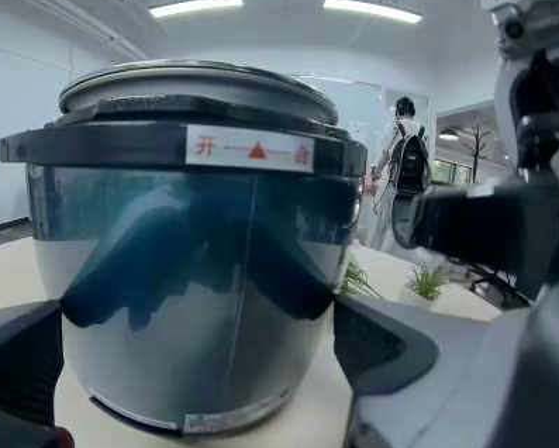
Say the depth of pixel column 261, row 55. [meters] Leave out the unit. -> 3.090
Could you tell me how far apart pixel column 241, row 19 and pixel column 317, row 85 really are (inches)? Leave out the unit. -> 72.2
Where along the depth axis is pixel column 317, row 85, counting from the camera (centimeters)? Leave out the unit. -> 331.3
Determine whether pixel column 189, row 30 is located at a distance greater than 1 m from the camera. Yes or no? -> yes
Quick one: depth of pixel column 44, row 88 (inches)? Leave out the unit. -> 49.8
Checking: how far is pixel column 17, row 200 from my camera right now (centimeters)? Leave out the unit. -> 126.7
